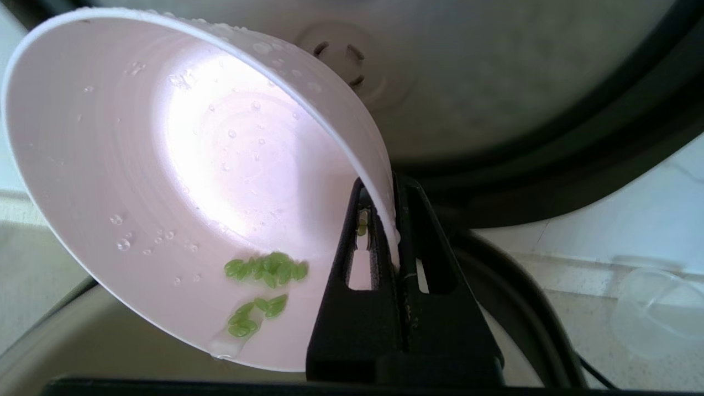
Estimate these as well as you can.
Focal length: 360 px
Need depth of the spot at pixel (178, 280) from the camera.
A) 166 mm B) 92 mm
A
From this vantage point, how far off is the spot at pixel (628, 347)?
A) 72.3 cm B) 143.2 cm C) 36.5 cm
C
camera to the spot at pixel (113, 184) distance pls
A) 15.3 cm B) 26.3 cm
A
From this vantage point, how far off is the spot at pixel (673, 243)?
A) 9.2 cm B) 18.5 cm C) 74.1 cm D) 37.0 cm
D
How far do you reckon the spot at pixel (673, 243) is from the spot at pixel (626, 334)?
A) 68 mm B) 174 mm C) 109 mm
C
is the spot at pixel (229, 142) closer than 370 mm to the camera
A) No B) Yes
B
